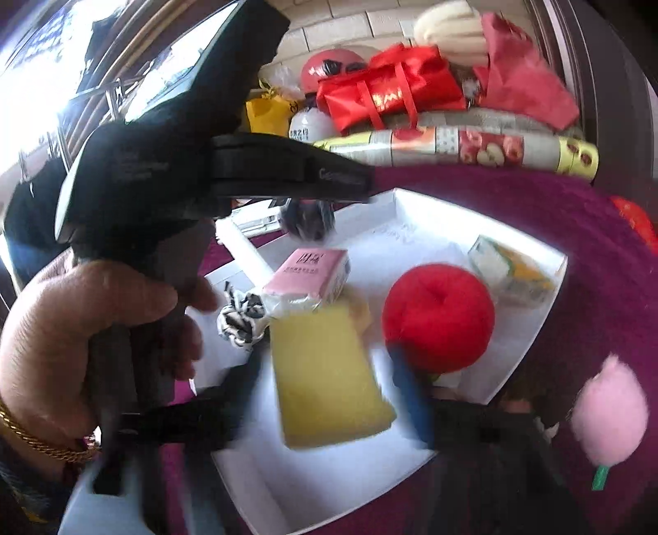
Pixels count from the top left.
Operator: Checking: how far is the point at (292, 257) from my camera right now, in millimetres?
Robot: Around 204 mm.
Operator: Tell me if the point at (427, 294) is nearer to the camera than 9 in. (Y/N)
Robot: Y.
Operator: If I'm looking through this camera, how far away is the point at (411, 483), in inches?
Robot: Around 3.8 in.
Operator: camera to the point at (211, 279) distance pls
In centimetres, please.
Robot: Around 25.4 cm.
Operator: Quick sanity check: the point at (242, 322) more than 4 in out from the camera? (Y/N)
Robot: Y.
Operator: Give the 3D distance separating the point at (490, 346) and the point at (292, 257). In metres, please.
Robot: Around 0.169 m.
